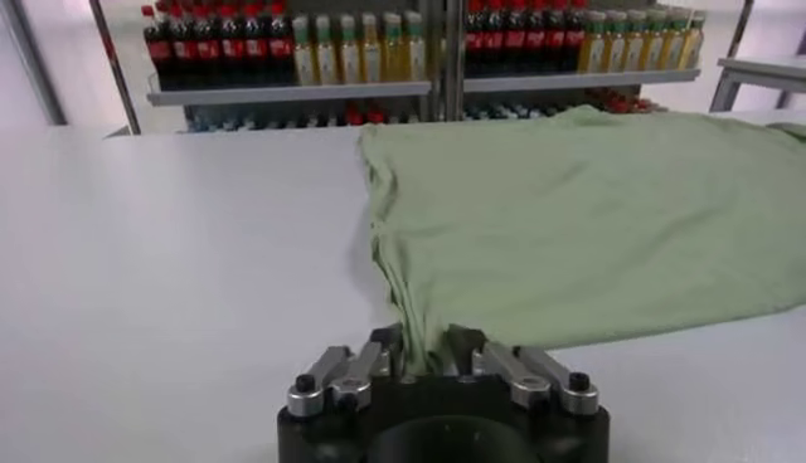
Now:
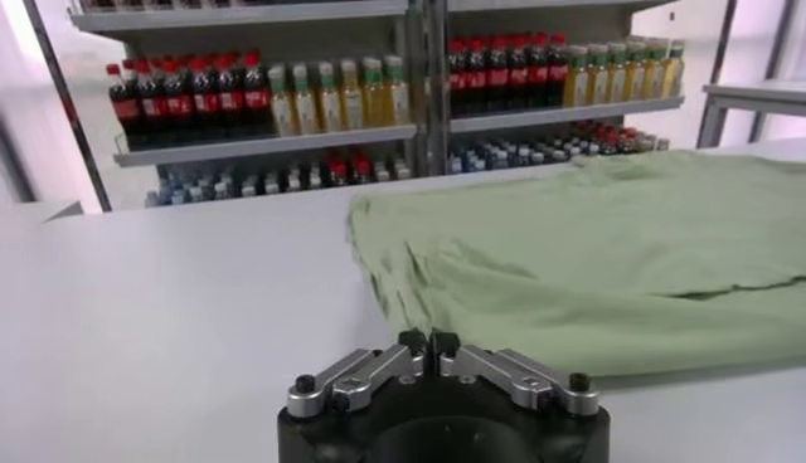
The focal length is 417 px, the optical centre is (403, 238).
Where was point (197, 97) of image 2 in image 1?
[224, 42]
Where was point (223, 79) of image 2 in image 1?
[250, 26]
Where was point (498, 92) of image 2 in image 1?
[513, 54]
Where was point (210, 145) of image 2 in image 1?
[236, 89]
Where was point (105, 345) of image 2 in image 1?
[166, 222]
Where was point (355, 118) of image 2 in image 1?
[373, 72]
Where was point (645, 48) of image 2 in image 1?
[666, 17]
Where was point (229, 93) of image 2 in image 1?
[255, 40]
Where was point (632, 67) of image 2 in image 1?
[651, 36]
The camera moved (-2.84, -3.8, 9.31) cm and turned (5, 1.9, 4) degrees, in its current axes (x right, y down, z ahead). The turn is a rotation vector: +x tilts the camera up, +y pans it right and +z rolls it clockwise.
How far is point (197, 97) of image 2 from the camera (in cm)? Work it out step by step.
In image 1: (224, 42)
Lens distortion: small
Corrected for the turn = (224, 42) rotated by (-5, -1.9, -4) degrees = (202, 95)
Parallax in x = 202 - 197 = 5 px, too small to triangulate
Depth by eye ~ 119.8 cm
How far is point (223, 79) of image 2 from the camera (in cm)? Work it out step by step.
In image 1: (250, 26)
Lens distortion: small
Corrected for the turn = (250, 26) rotated by (-5, -1.9, -4) degrees = (227, 79)
Parallax in x = 227 - 223 = 4 px, too small to triangulate
Depth by eye ~ 120.1 cm
